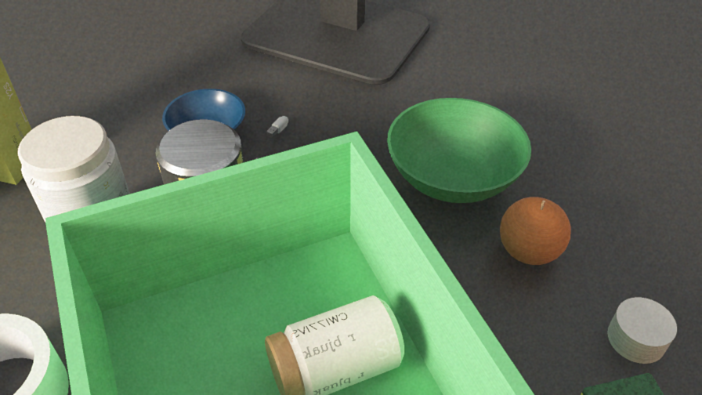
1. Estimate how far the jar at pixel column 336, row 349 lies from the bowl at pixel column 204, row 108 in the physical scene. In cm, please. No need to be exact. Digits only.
39
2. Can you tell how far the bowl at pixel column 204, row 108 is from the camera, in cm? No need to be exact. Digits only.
78
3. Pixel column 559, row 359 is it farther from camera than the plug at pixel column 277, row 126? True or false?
False
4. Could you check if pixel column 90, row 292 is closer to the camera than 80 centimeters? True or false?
True
